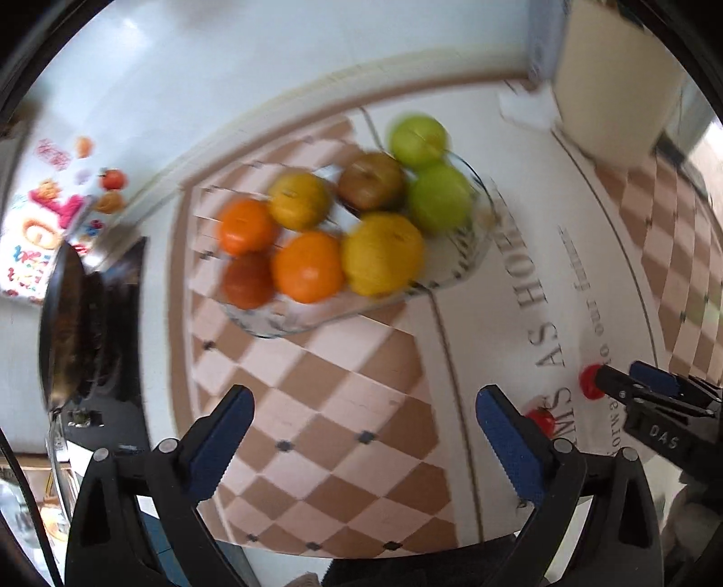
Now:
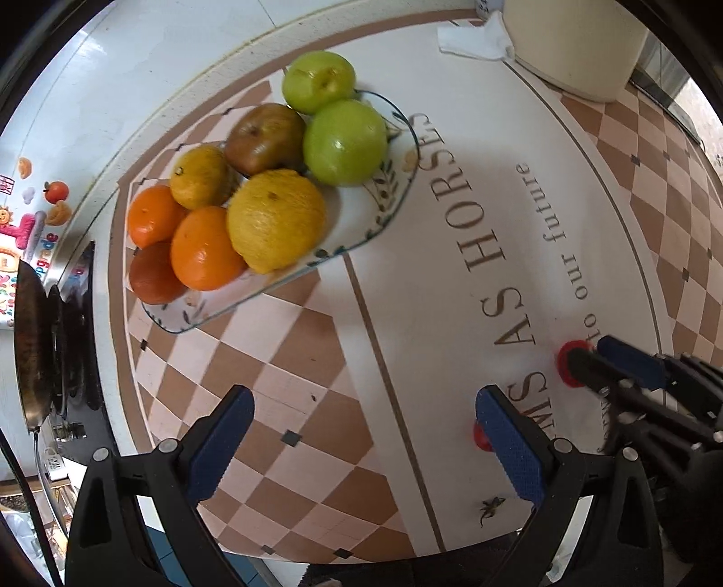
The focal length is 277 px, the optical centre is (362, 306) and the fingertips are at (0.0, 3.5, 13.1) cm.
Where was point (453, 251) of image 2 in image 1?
[510, 293]
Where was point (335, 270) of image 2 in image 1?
[420, 299]
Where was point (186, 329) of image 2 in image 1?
[278, 335]
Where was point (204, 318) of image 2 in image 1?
[301, 327]
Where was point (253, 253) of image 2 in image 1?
[370, 279]
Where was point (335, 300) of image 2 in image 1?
[418, 323]
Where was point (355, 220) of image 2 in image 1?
[440, 261]
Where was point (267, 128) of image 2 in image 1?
[381, 176]
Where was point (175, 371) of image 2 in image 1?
[245, 373]
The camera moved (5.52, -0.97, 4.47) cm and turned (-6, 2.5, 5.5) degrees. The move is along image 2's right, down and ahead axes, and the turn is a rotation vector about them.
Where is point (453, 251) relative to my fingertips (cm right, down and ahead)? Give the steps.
In image 1: (510, 293)
Lens distortion: too large to triangulate
Depth ≈ 17.1 cm
Right of the camera ≈ 5.9 cm
Down from the camera ≈ -3.6 cm
Offset = (right, down, depth) - fingertips = (5.9, -3.6, 17.1) - (0.0, 3.5, 13.1) = (5.9, -7.1, 4.0) cm
If I closed now, would that point be between the fingertips? no
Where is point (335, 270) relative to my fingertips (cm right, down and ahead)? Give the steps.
In image 1: (420, 299)
Lens distortion: small
Without the rotation = (420, 299) rotated by (6, -2.5, -5.5) degrees = (406, 265)
Shift in x = 406 - 335 = 71 px
Pixels from centre = 406 - 362 = 44 px
Depth = (focal length · move right - pixels from centre · move ahead) / shift = (277 · 5.52 - 44 · 4.47) / 71 = (1529.04 - 196.68) / 71 = 1332.36 / 71 = 18.8 cm
Right of the camera = (x - centre x) · depth / focal length = (335 - 362) · 18.8 / 277 = -1.8 cm
Down from the camera = (y - centre y) · depth / focal length = (270 - 306) · 18.8 / 277 = -2.4 cm
Offset = (right, down, depth) - fingertips = (-1.8, -2.4, 18.8) - (0.0, 3.5, 13.1) = (-1.8, -5.9, 5.7) cm
If I closed now, would that point be between the fingertips? no
